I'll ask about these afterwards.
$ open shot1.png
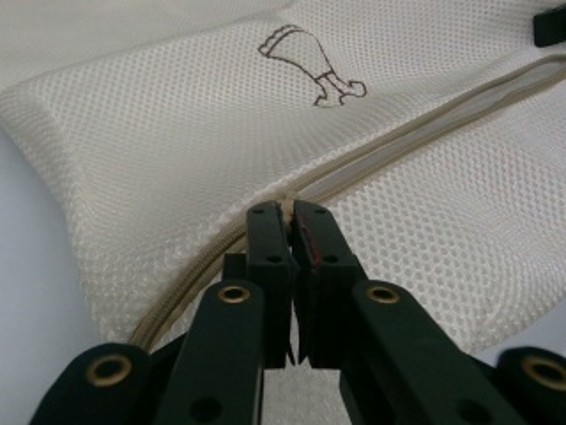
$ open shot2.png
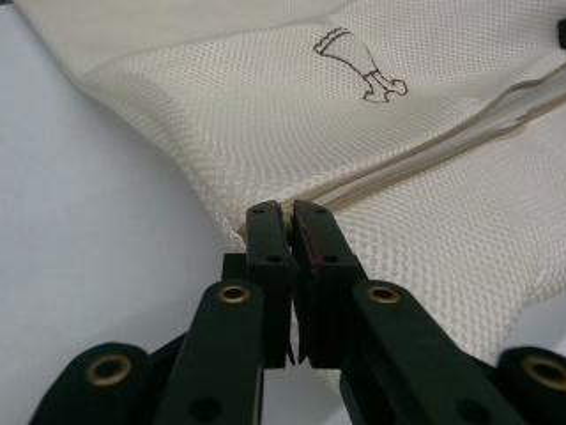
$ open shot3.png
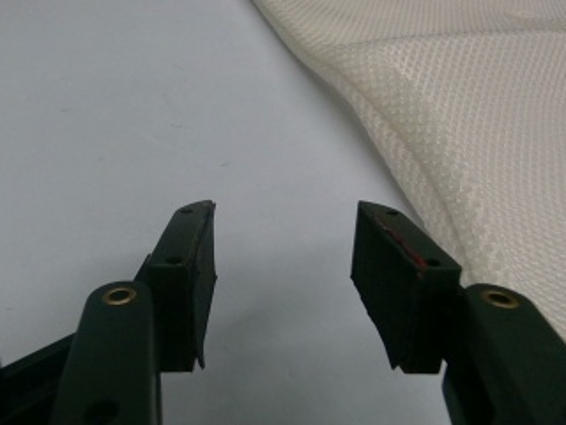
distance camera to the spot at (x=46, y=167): 14.9 centimeters
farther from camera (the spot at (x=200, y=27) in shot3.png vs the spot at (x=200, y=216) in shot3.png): the spot at (x=200, y=27) in shot3.png
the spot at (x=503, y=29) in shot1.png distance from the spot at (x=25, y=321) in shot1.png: 30.0 centimeters
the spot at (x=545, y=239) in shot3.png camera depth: 16.0 centimeters
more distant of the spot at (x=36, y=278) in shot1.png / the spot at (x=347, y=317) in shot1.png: the spot at (x=36, y=278) in shot1.png
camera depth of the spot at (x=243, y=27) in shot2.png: 35.5 centimeters
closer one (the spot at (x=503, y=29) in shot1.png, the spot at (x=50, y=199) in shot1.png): the spot at (x=50, y=199) in shot1.png
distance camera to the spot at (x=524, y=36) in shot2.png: 29.1 centimeters
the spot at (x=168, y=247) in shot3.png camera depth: 7.8 centimeters
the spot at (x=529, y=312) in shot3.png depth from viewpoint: 6.8 centimeters
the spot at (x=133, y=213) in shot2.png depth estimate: 20.9 centimeters
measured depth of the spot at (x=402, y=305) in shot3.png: 8.0 centimeters
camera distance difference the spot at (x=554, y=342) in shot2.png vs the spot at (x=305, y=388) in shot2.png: 4.3 centimeters
